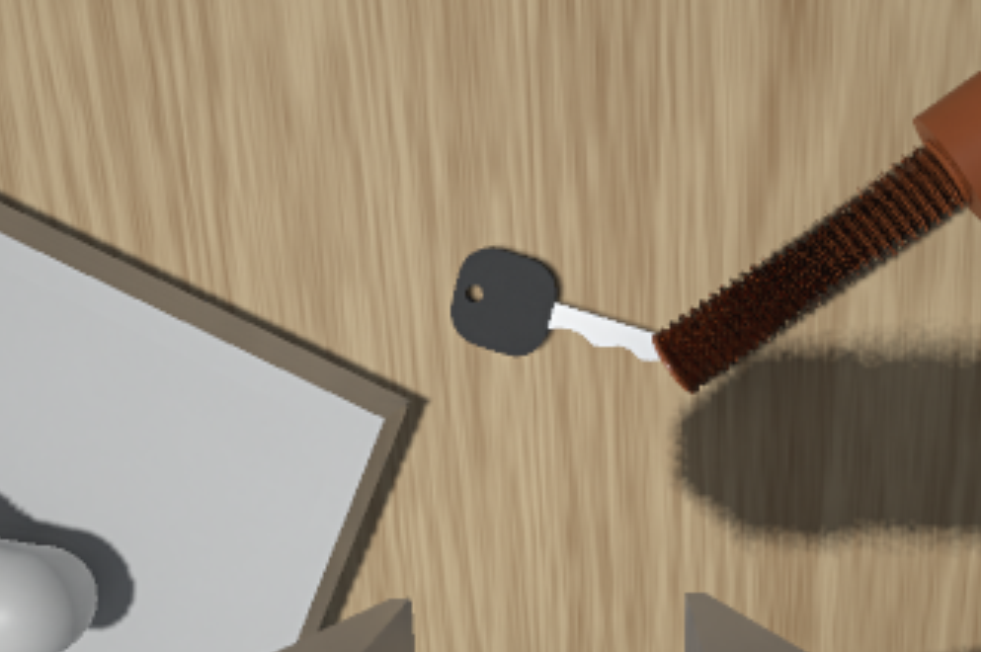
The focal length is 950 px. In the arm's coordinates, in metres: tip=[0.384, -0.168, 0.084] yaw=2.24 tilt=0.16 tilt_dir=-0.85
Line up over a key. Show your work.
Key: pixel (529, 309)
Where the gripper would land: (628, 457)
Error right in the picture ≈ -0.022 m
Error up in the picture ≈ 0.035 m
Picture right, in the arm's axes = (cos(yaw), sin(yaw)) = (cos(2.24), sin(2.24)) = (-0.620, 0.784)
Picture up, in the arm's axes = (-sin(yaw), cos(yaw)) = (-0.784, -0.620)
Move = error right × picture right + error up × picture up = -0.022 × (-0.620, 0.784) + 0.035 × (-0.784, -0.620) = (-0.014, -0.039) m
New position = tip + move = (0.384, -0.168) + (-0.014, -0.039) = (0.370, -0.207) m
Length of the move = √((-0.014)² + (-0.039)²) = 0.041 m
Lined up before the move (within 0.02 m)? 0.041 ≥ 0.02, so no
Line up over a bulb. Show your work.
Bulb: pixel (7, 588)
Where the gripper would land: (628, 457)
Error right in the picture ≈ -0.143 m
Error up in the picture ≈ -0.027 m
Picture right, in the arm's axes = (cos(yaw), sin(yaw)) = (cos(2.24), sin(2.24)) = (-0.620, 0.784)
Picture up, in the arm's axes = (-sin(yaw), cos(yaw)) = (-0.784, -0.620)
Move = error right × picture right + error up × picture up = -0.143 × (-0.620, 0.784) + (-0.027) × (-0.784, -0.620) = (0.110, -0.095) m
New position = tip + move = (0.384, -0.168) + (0.110, -0.095) = (0.494, -0.263) m
Length of the move = √(0.110² + (-0.095)²) = 0.145 m
Lined up before the move (within 0.02 m)? 0.145 ≥ 0.02, so no
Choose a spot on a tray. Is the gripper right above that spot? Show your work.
Tray: pixel (16, 440)
Where the gripper would land: (628, 457)
Error right in the picture ≈ -0.156 m
Error up in the picture ≈ 0.001 m
Picture right, in the arm's axes = (cos(yaw), sin(yaw)) = (cos(2.24), sin(2.24)) = (-0.620, 0.784)
Picture up, in the arm's axes = (-sin(yaw), cos(yaw)) = (-0.784, -0.620)
Move = error right × picture right + error up × picture up = -0.156 × (-0.620, 0.784) + 0.001 × (-0.784, -0.620) = (0.096, -0.123) m
New position = tip + move = (0.384, -0.168) + (0.096, -0.123) = (0.480, -0.291) m
Length of the move = √(0.096² + (-0.123)²) = 0.156 m
Lined up (within 0.02 m)? 0.156 ≥ 0.02, so no
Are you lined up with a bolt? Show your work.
Bolt: pixel (949, 170)
Where the gripper would land: (628, 457)
Error right in the picture ≈ 0.064 m
Error up in the picture ≈ 0.064 m
Picture right, in the arm's axes = (cos(yaw), sin(yaw)) = (cos(2.24), sin(2.24)) = (-0.620, 0.784)
Picture up, in the arm's axes = (-sin(yaw), cos(yaw)) = (-0.784, -0.620)
Move = error right × picture right + error up × picture up = 0.064 × (-0.620, 0.784) + 0.064 × (-0.784, -0.620) = (-0.090, 0.010) m
New position = tip + move = (0.384, -0.168) + (-0.090, 0.010) = (0.294, -0.158) m
Length of the move = √((-0.090)² + 0.010²) = 0.091 m
Lined up (within 0.02 m)? 0.091 ≥ 0.02, so no
